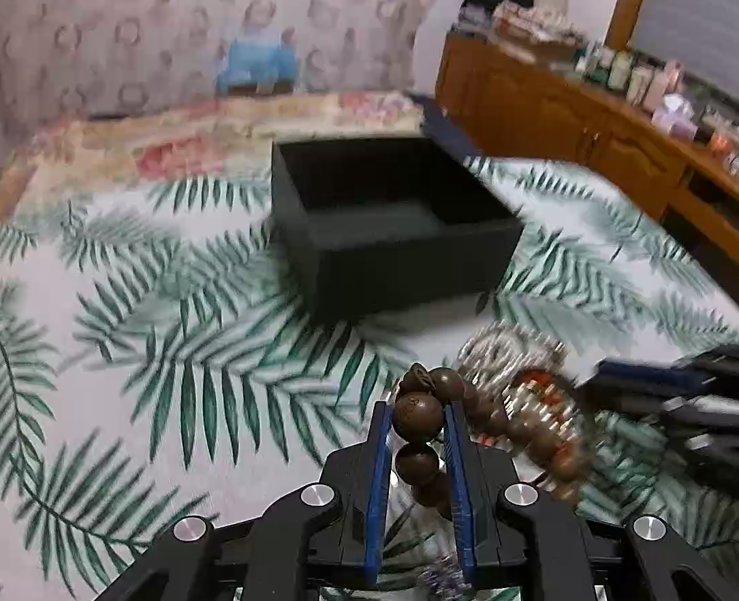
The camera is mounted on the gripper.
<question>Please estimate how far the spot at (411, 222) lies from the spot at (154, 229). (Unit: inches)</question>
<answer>Estimated: 7.8 in.</answer>
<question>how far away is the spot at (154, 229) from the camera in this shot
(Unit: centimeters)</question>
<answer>I'd estimate 28.5 cm.</answer>
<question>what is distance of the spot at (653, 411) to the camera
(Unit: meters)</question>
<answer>Roughly 0.150 m from the viewpoint.</answer>
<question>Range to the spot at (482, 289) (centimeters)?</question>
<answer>It's 26.7 cm away.</answer>
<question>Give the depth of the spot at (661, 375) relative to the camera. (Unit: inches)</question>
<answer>Somewhere near 6.5 in.</answer>
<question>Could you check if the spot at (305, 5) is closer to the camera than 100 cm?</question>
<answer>No</answer>
